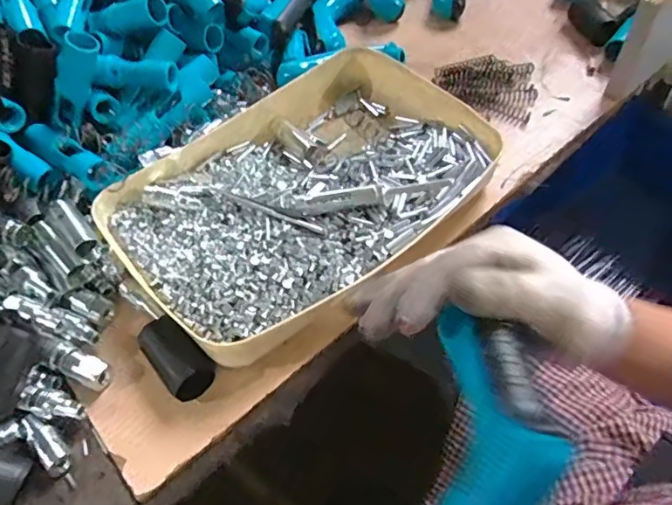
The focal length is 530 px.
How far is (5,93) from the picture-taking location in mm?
512

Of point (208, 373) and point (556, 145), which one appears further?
point (556, 145)

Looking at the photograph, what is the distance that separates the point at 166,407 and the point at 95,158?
0.24 m

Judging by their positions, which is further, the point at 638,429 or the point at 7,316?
the point at 638,429

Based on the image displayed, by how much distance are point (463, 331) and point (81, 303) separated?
1.079ft

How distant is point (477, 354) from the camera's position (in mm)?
265

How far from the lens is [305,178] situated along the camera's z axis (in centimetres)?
50.4

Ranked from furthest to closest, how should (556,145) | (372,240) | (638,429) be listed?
(556,145) > (638,429) > (372,240)

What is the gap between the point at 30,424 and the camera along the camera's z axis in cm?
38.9

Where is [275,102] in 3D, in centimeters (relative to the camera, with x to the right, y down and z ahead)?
(-6.3, -15.5, 54.6)

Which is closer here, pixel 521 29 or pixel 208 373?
pixel 208 373

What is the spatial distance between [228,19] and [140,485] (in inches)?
19.68

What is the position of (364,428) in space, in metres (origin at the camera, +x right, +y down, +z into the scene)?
(0.037, 0.229, 0.684)

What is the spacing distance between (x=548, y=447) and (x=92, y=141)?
48.8 centimetres

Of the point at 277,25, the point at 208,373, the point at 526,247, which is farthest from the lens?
the point at 277,25

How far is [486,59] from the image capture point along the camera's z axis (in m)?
0.61

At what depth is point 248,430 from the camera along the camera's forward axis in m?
0.40

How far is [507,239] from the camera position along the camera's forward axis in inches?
11.77

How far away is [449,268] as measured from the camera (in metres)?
0.28

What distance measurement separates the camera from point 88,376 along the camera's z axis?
1.330 ft

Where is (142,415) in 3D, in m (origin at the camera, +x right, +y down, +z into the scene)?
(-0.146, 0.123, 0.398)

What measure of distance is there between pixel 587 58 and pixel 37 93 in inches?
23.63

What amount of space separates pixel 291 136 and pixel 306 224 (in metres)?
0.14
